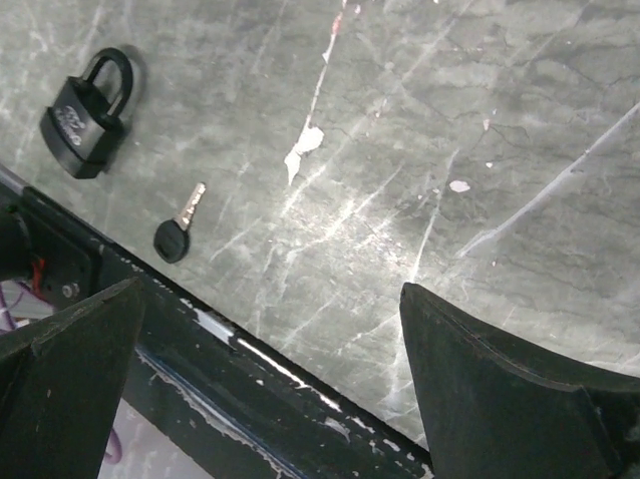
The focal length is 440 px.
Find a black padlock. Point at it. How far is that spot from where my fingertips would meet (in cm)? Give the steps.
Where the fingertips would meet: pixel (269, 291), depth ≈ 14.9 cm
Black padlock: pixel (82, 127), depth ≈ 29.2 cm
Forward = object depth - fingertip depth = 29.2 - 14.9 = 14.3 cm
Right of the fingertips ≈ -13.2 cm
Down from the fingertips ≈ -9.2 cm
Straight-line distance = √(forward² + right² + down²) = √(14.3² + (-13.2)² + (-9.2)²) = 21.5 cm
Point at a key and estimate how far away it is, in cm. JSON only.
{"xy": [171, 233], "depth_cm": 29.3}
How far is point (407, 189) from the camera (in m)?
0.210
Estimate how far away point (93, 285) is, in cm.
35.0
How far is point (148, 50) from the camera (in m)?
0.281
